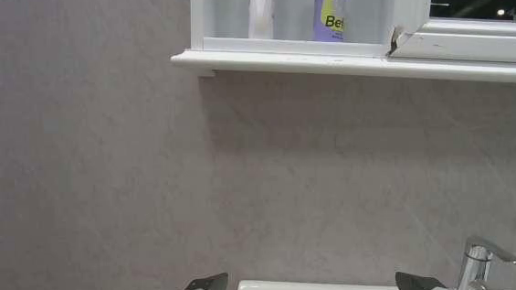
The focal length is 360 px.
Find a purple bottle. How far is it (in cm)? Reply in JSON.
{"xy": [331, 8], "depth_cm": 49.2}
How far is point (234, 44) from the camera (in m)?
0.496
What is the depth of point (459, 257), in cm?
65.3
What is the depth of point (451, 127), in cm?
60.4
